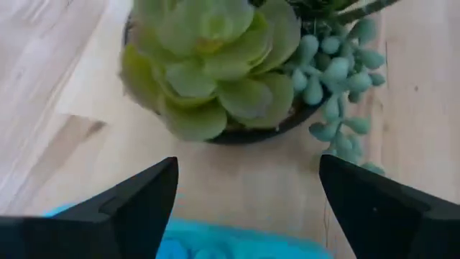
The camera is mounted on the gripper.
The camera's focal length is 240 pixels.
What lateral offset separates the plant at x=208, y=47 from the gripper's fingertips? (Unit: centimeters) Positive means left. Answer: 1.8
